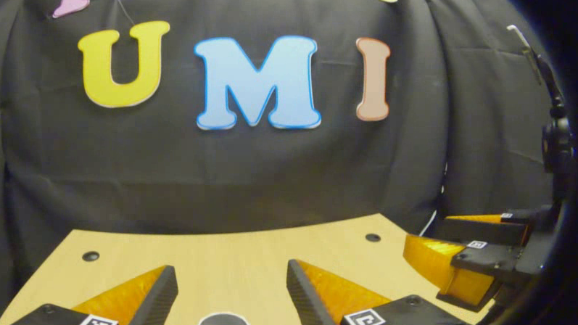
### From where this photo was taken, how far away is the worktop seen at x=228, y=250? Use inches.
22.5 inches

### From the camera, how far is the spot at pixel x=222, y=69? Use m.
0.582 meters

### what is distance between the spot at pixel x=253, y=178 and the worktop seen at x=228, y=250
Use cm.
25.3 centimeters

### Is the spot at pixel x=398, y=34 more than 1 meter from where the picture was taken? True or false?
false

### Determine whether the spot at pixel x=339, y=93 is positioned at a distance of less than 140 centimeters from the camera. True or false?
true

